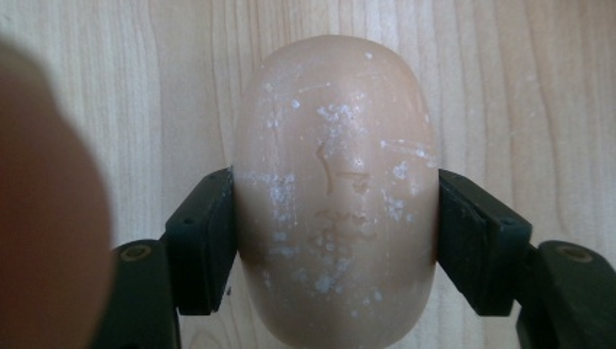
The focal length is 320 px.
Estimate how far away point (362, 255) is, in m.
0.072
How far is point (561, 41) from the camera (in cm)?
11.0
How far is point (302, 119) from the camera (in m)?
0.073
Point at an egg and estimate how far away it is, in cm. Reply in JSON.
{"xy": [336, 170], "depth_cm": 7.1}
